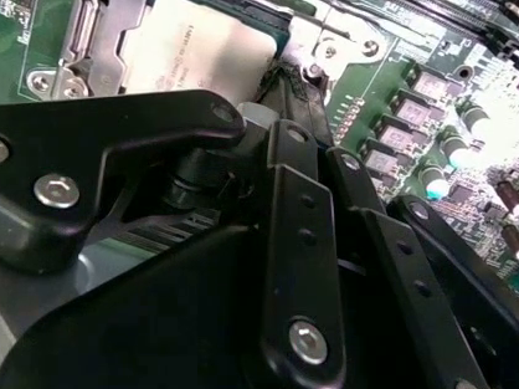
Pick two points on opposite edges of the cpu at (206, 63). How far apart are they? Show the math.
Physical size ≈ 4.2 cm
Edges: (128, 36), (257, 81)
Size in pixels = √((257 − 128)² + (81 − 36)²) = 137 px
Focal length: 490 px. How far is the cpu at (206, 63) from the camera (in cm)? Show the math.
Distance = focal length × physical size ÷ size in pixels = 490 × 4.2 ÷ 137 = 15.0 cm
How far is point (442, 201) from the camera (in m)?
0.185
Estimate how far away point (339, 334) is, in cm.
6.8
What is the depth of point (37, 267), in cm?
7.2
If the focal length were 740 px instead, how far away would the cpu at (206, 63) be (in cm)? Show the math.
Distance = focal length × physical size ÷ size in pixels = 740 × 4.2 ÷ 137 = 22.7 cm
